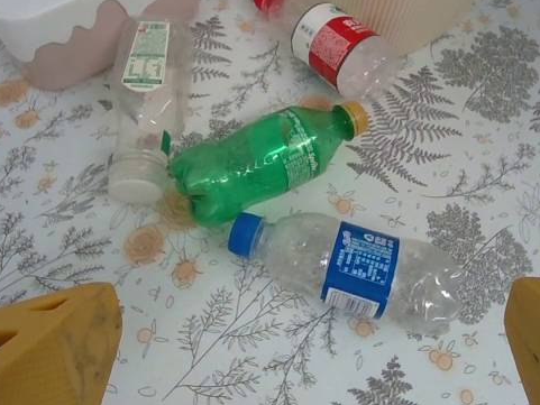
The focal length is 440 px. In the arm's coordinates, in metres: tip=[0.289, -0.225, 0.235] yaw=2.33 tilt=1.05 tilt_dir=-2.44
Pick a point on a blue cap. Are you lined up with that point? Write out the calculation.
Blue cap: pixel (247, 224)
Spot straight below the gripper: (277, 396)
Offset right in the picture ≈ -0.025 m
Offset up in the picture ≈ 0.101 m
Picture right, in the arm's axes = (cos(yaw), sin(yaw)) = (cos(2.33), sin(2.33)) = (-0.688, 0.725)
Picture up, in the arm's axes = (-sin(yaw), cos(yaw)) = (-0.725, -0.688)
Move = offset right * picture right + offset up * picture up = -0.025 * (-0.688, 0.725) + 0.101 * (-0.725, -0.688) = (-0.056, -0.088) m
New position = tip + move = (0.289, -0.225) + (-0.056, -0.088) = (0.233, -0.313) m
Length of the move = sqrt((-0.056)^2 + (-0.088)^2) = 0.104 m
Lined up (within 0.02 m)? 0.104 >= 0.02, so no
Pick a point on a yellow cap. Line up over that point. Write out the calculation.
Yellow cap: pixel (359, 118)
Spot straight below the gripper: (277, 396)
Offset right in the picture ≈ 0.061 m
Offset up in the picture ≈ 0.198 m
Picture right, in the arm's axes = (cos(yaw), sin(yaw)) = (cos(2.33), sin(2.33)) = (-0.688, 0.725)
Picture up, in the arm's axes = (-sin(yaw), cos(yaw)) = (-0.725, -0.688)
Move = offset right * picture right + offset up * picture up = 0.061 * (-0.688, 0.725) + 0.198 * (-0.725, -0.688) = (-0.186, -0.092) m
New position = tip + move = (0.289, -0.225) + (-0.186, -0.092) = (0.103, -0.317) m
Length of the move = sqrt((-0.186)^2 + (-0.092)^2) = 0.208 m
Lined up to begin with (within 0.02 m)? 0.208 >= 0.02, so no
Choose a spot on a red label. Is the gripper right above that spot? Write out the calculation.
Red label: pixel (339, 36)
Spot straight below the gripper: (277, 396)
Offset right in the picture ≈ 0.043 m
Offset up in the picture ≈ 0.266 m
Picture right, in the arm's axes = (cos(yaw), sin(yaw)) = (cos(2.33), sin(2.33)) = (-0.688, 0.725)
Picture up, in the arm's axes = (-sin(yaw), cos(yaw)) = (-0.725, -0.688)
Move = offset right * picture right + offset up * picture up = 0.043 * (-0.688, 0.725) + 0.266 * (-0.725, -0.688) = (-0.222, -0.152) m
New position = tip + move = (0.289, -0.225) + (-0.222, -0.152) = (0.067, -0.377) m
Length of the move = sqrt((-0.222)^2 + (-0.152)^2) = 0.269 m
Lined up (within 0.02 m)? 0.269 >= 0.02, so no
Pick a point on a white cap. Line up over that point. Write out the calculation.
White cap: pixel (137, 176)
Spot straight below the gripper: (277, 396)
Offset right in the picture ≈ -0.106 m
Offset up in the picture ≈ 0.134 m
Picture right, in the arm's axes = (cos(yaw), sin(yaw)) = (cos(2.33), sin(2.33)) = (-0.688, 0.725)
Picture up, in the arm's axes = (-sin(yaw), cos(yaw)) = (-0.725, -0.688)
Move = offset right * picture right + offset up * picture up = -0.106 * (-0.688, 0.725) + 0.134 * (-0.725, -0.688) = (-0.024, -0.169) m
New position = tip + move = (0.289, -0.225) + (-0.024, -0.169) = (0.265, -0.394) m
Length of the move = sqrt((-0.024)^2 + (-0.169)^2) = 0.171 m
Lined up to begin with (within 0.02 m)? 0.171 >= 0.02, so no
